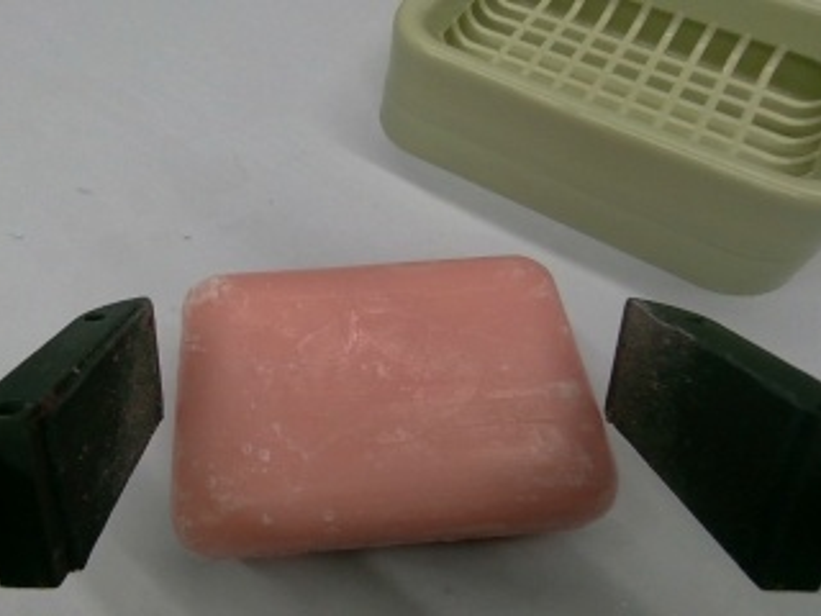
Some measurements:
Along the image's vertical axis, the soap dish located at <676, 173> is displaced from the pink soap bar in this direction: up.
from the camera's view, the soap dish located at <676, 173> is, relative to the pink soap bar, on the right.
